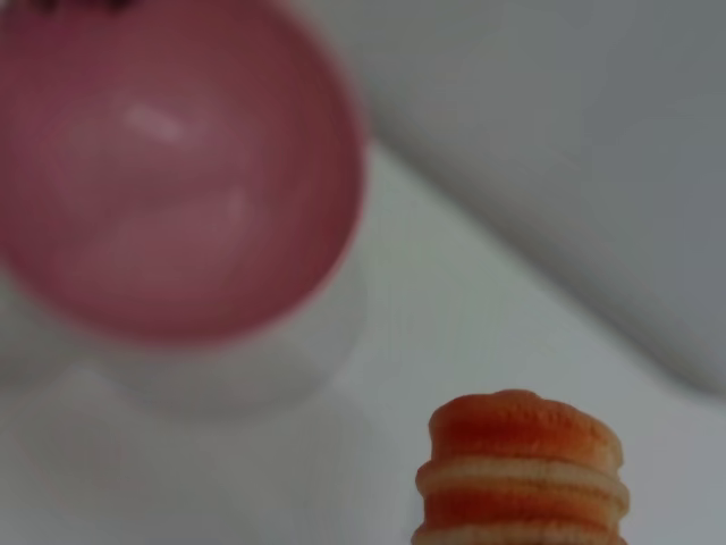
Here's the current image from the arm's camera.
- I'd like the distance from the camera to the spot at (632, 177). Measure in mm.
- 405 mm
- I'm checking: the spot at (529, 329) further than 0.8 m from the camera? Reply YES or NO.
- NO
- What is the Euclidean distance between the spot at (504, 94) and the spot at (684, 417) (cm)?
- 24.7 cm
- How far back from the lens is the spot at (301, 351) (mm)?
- 400 mm
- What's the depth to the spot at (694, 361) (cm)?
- 44.7 cm
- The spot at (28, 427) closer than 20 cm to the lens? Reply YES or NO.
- NO
